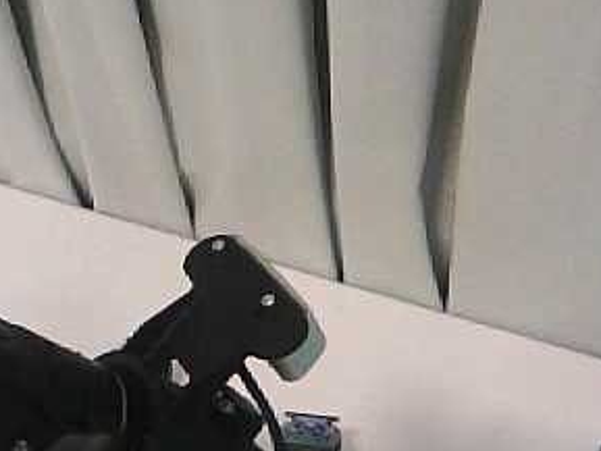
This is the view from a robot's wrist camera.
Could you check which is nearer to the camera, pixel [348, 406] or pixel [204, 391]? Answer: Pixel [204, 391].
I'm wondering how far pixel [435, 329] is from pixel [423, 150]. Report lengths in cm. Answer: About 13.8cm apart.
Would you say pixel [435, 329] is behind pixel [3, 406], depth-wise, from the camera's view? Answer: Yes.
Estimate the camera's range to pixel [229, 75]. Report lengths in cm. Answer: Maybe 63.2cm.
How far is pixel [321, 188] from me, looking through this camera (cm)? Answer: About 67.0cm from the camera.
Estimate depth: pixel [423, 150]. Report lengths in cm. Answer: About 61.2cm.
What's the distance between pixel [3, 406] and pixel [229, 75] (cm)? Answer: The distance is about 35.4cm.
